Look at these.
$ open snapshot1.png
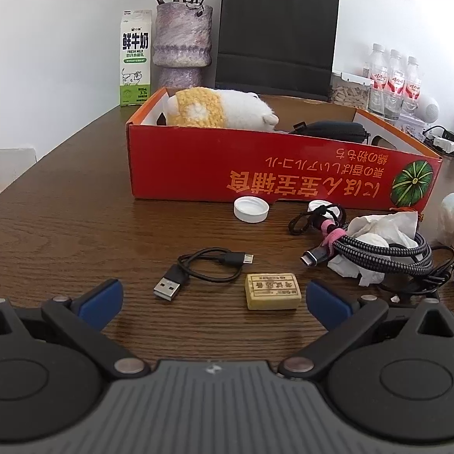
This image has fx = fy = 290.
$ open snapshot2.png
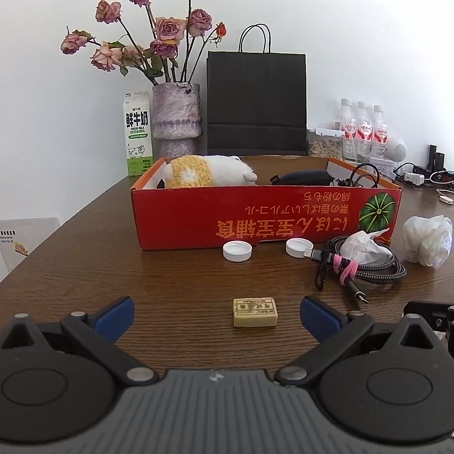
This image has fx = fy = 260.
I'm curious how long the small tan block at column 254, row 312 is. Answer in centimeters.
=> roughly 3.2 cm
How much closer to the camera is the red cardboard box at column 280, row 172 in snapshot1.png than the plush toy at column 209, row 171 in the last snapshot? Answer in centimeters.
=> 7.5 cm
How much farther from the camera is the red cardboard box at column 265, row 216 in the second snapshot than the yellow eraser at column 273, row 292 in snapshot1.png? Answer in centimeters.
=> 11.1 cm
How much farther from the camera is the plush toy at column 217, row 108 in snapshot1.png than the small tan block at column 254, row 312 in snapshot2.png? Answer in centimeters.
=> 10.3 cm
